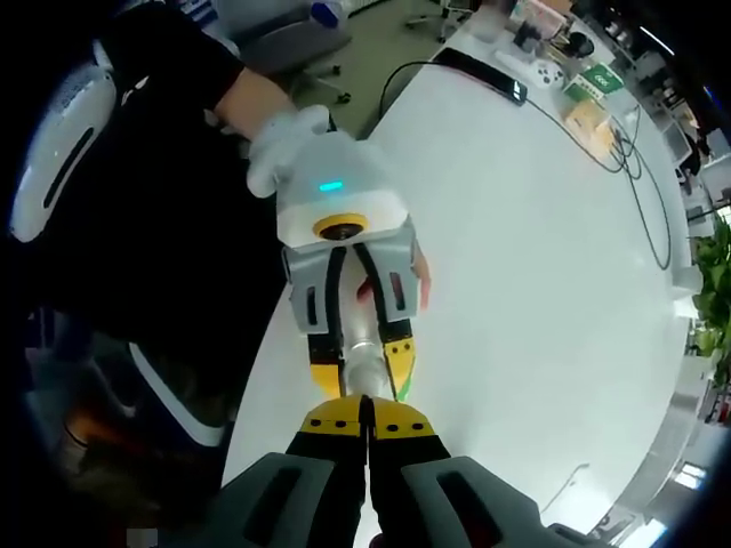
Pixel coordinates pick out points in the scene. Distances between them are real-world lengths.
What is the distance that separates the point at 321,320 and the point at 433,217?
0.159m

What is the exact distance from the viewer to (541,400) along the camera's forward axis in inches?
9.17

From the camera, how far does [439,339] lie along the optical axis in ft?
0.773

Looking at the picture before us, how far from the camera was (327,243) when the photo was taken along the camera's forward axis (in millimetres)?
152

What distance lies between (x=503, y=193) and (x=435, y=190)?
89 mm

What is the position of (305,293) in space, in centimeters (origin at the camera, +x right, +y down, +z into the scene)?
(-4.9, 0.9, 16.4)

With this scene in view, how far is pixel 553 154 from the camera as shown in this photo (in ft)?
0.861

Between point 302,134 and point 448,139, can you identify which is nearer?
point 302,134

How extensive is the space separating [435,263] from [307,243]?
0.145 m

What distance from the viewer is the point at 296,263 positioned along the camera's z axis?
0.162m

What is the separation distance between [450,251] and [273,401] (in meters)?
0.252

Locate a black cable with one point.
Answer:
(640, 171)

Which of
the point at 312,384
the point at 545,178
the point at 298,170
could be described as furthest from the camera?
the point at 545,178

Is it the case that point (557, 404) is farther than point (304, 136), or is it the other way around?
point (557, 404)

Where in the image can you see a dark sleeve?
(160, 74)

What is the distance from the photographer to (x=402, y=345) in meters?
0.164

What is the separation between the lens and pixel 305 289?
0.164 metres

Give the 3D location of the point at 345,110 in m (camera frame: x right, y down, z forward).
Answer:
(-0.170, -0.959, 1.100)

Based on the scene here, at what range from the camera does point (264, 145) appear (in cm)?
10.1

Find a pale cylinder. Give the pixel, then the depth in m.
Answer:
(363, 372), 0.162 m
